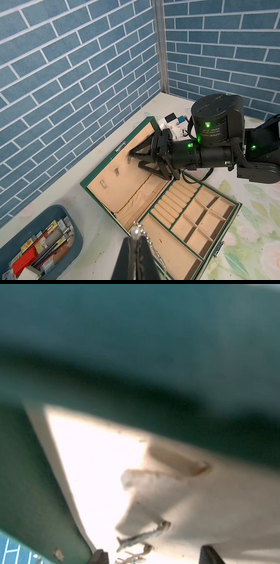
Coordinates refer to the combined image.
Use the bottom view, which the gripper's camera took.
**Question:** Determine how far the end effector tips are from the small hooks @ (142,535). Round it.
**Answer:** about 0.01 metres

